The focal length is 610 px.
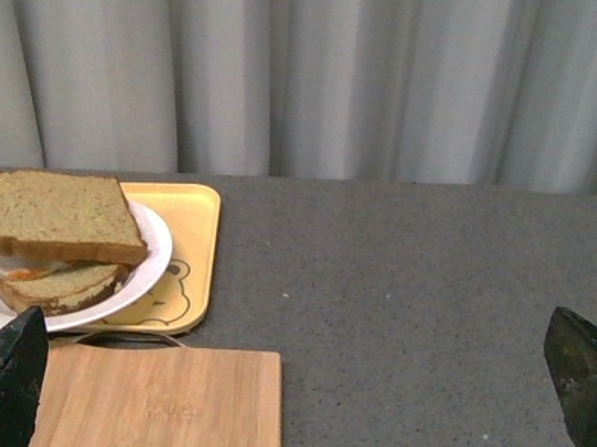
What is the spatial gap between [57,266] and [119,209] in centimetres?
7.3

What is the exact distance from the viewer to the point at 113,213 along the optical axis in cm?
50.8

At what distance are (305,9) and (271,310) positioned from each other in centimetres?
33.2

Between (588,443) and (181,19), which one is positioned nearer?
(588,443)

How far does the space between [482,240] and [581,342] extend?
0.555 m

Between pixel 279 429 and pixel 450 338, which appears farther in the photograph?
pixel 450 338

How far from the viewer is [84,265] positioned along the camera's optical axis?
485 mm

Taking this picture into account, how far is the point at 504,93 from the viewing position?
696mm

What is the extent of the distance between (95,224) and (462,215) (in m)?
0.388

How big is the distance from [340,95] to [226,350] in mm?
339

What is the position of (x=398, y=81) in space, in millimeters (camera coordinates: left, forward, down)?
(-114, 707, -165)

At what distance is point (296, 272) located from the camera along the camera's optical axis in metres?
0.570

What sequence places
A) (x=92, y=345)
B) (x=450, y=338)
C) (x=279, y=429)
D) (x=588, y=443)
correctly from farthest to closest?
(x=450, y=338)
(x=92, y=345)
(x=279, y=429)
(x=588, y=443)

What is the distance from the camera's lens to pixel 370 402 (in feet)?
1.475

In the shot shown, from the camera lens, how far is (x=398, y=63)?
695 mm

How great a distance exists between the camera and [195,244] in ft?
1.952

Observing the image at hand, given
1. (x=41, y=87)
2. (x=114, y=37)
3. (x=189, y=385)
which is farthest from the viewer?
(x=41, y=87)

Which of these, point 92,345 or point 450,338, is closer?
point 92,345

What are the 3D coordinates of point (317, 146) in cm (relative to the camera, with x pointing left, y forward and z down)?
(-2.2, 72.8, -9.2)

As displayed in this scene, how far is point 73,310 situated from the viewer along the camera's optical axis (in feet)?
1.533

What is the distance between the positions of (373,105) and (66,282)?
0.403m

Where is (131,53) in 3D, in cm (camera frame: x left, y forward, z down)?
(17.9, 62.7, -18.2)

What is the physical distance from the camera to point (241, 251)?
59.4 cm
